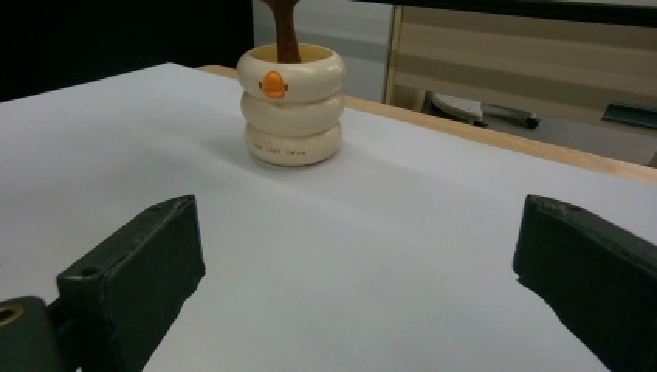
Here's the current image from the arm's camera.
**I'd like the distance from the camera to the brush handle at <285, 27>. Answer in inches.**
11.9 in

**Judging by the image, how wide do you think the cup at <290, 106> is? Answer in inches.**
3.8 in

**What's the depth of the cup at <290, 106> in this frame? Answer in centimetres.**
29.7 cm

